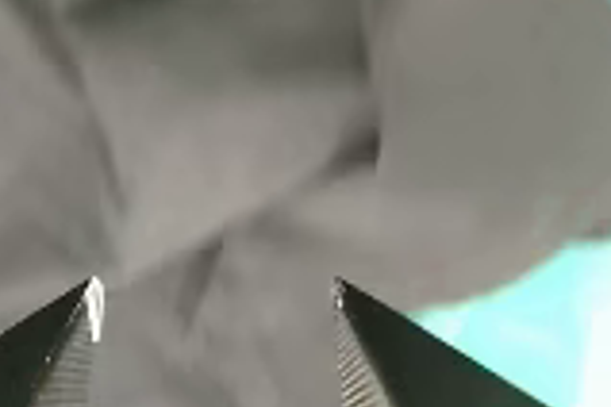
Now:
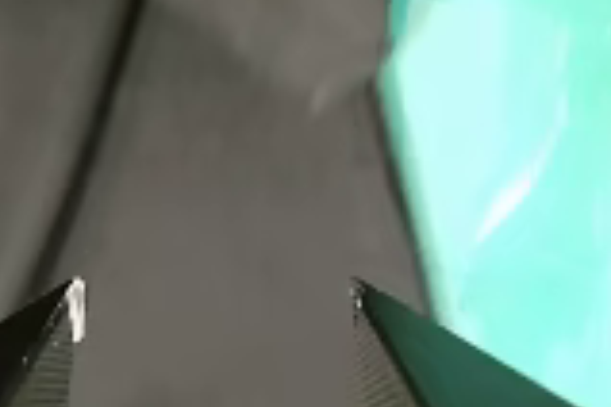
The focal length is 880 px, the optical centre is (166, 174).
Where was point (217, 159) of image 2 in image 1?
hidden
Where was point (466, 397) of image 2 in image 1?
on the gripper
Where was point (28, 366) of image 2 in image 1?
on the gripper
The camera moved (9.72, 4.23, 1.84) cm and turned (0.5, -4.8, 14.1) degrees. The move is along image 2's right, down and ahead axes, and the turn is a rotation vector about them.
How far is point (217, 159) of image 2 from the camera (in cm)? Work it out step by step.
In image 1: hidden, so can't triangulate
Depth by eye ≈ 30.2 cm
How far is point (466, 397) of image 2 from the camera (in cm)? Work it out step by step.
In image 1: it moves with the camera, so can't triangulate
Depth by eye ≈ 11.9 cm
